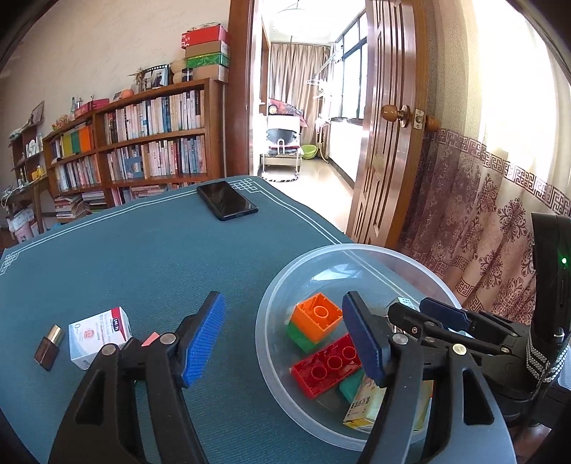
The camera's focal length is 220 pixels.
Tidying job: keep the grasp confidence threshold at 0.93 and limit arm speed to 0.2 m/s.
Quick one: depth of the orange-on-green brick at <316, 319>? 16.6 cm
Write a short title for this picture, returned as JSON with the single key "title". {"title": "Robot gripper at a table with a bowl of colourful objects"}
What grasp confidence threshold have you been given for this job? 0.93
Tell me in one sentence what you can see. A black gripper reaches over a blue table with a pale round bowl of colourful blocks and other items, a black phone and a few small objects, in a room with bookshelves, an open door and curtains.
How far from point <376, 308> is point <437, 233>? 51.4 cm
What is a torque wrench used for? It is used to tighten a bolt or nut to a set torque.
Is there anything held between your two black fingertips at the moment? No, the space between the two black fingertips looks empty.
